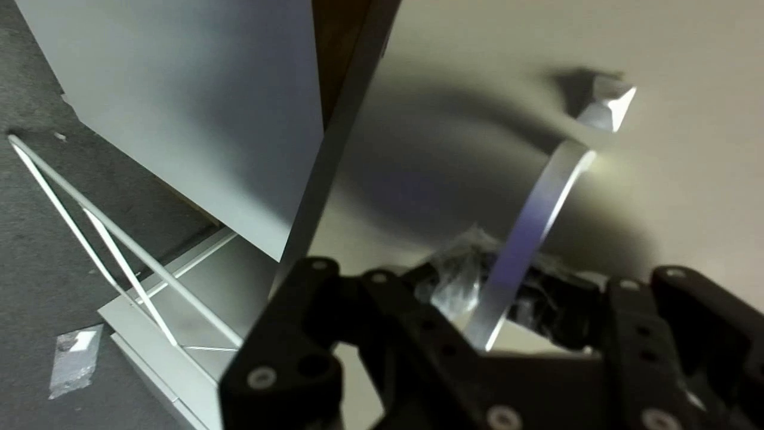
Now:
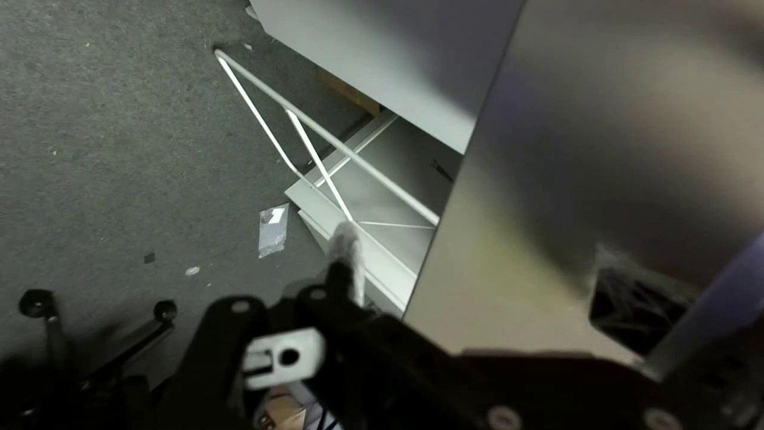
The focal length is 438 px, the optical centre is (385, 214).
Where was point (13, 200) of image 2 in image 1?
out of view
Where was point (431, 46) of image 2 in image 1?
[244, 146]
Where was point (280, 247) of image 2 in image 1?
[85, 382]
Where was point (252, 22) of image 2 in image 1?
[68, 110]
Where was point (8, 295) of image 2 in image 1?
out of view
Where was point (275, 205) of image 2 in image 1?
[82, 327]
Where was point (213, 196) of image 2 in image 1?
out of view
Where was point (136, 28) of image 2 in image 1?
out of view
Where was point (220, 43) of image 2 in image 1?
[19, 129]
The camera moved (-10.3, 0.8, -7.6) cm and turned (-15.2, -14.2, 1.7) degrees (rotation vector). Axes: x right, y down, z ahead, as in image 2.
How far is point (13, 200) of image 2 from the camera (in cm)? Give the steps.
Match in image 1: out of view, so can't triangulate
Depth by eye ≈ 76.5 cm
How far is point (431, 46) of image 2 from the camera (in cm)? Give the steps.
Match in image 1: (244, 146)
Lens distortion: small
With the camera's turn undone = (244, 146) rotated by (15.2, 14.2, -1.7) degrees = (348, 28)
Disparity in x = 348 - 431 = -83 px
Pixels from centre = 348 - 385 = -37 px
Depth = (focal length · move right - pixels from centre · move ahead) / disparity = (438 · (-10.3) - (-37) · (-7.6)) / (-83) = (-4511.4 - 281.2) / (-83) = -4792.6 / (-83) = 57.7 cm
